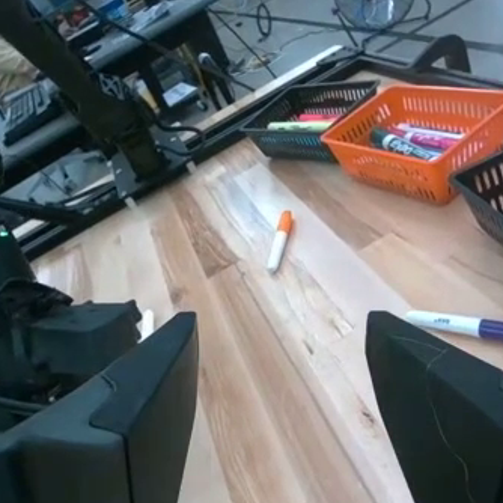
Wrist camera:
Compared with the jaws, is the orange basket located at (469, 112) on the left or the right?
right
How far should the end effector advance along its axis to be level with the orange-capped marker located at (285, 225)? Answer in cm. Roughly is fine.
approx. 38 centimeters
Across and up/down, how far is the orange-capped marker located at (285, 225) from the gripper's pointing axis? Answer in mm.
right: 40 millimeters, down: 104 millimeters
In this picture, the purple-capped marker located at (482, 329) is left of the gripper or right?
right
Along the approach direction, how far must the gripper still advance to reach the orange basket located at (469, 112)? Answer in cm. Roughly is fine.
approx. 38 centimeters
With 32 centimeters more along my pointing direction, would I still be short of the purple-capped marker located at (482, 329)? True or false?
false
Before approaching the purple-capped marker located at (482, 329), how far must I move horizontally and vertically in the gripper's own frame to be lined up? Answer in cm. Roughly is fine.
right: 15 centimeters, down: 10 centimeters
